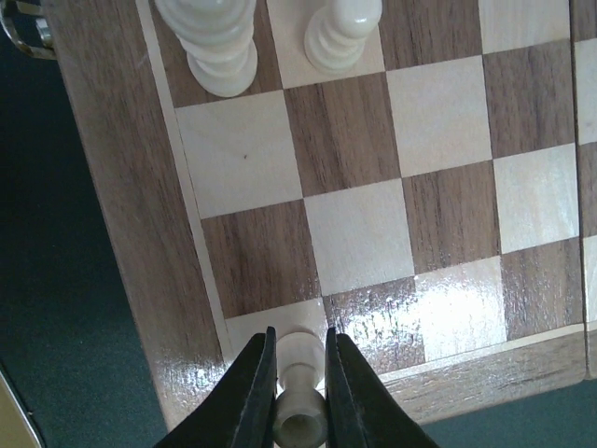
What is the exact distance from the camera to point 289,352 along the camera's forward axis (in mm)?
105

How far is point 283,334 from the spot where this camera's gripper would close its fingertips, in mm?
17

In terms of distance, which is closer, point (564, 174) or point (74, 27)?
point (74, 27)

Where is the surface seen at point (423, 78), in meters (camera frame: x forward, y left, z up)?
(0.104, -0.035, 0.042)

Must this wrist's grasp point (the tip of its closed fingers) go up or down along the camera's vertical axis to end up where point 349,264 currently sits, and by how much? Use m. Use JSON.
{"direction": "up", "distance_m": 0.022}

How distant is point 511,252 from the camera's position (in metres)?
0.117

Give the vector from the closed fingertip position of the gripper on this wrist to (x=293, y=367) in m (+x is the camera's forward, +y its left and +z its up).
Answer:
(0.002, 0.002, -0.005)

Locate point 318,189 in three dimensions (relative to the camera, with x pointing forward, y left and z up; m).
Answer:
(0.106, -0.005, 0.011)

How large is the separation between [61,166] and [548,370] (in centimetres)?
17.8

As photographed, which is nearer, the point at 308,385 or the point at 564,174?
the point at 308,385

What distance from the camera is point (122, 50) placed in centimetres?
9.3

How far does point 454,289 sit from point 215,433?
9.0cm

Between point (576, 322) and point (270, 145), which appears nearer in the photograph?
point (270, 145)

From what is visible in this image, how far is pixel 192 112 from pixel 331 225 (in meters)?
0.050

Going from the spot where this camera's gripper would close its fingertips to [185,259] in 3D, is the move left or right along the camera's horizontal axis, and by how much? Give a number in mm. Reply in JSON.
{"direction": "left", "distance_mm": 33}

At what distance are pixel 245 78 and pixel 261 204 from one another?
1.32 inches

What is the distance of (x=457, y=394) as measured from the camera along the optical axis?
0.403ft

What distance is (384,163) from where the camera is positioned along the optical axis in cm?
10.7

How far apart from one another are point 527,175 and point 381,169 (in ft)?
0.157

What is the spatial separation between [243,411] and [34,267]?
0.105 meters

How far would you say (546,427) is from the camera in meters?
0.160

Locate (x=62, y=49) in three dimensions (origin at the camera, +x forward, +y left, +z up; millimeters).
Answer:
(91, 60, 45)

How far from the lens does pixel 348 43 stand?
8.3cm

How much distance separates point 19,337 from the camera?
4.90 inches

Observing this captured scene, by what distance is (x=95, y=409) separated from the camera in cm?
13.2
